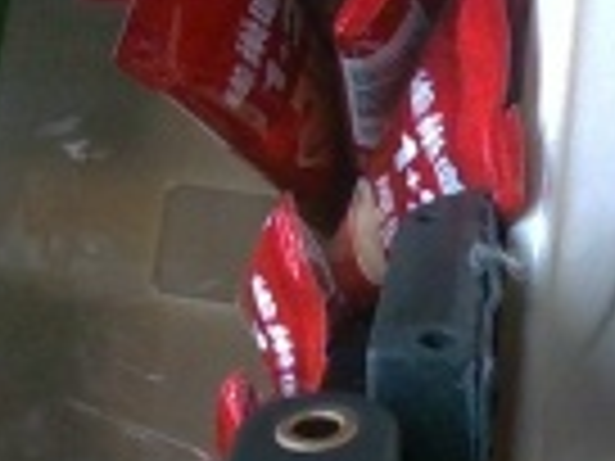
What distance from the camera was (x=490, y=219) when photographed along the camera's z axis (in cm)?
9.2

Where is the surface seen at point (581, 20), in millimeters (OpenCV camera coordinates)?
(26, -20, 91)

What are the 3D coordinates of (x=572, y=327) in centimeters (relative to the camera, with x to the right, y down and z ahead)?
(2.5, 0.9, 8.8)

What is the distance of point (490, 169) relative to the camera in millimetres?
94

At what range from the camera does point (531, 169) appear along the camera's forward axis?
9.2 centimetres

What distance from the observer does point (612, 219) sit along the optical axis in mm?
90

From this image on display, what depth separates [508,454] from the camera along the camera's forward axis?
0.089 m

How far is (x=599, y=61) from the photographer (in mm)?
91

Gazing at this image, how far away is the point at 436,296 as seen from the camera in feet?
0.264

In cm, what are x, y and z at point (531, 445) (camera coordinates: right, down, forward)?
(2.1, 2.0, 8.8)

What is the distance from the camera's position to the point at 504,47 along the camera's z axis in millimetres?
95

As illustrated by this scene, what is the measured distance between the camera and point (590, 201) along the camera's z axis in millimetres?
90
